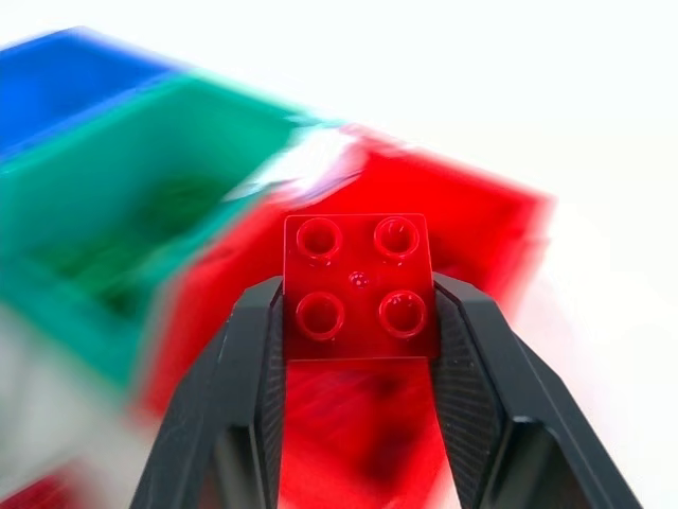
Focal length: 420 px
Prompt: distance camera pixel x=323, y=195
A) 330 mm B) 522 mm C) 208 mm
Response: C

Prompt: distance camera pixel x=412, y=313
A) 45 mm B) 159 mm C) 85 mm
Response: C

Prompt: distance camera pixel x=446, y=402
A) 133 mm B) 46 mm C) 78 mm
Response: C

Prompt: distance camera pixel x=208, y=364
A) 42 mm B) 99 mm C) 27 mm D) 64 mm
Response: D

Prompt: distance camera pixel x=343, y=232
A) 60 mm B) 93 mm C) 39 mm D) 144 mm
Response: B

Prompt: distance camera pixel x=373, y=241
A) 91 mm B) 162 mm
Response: A

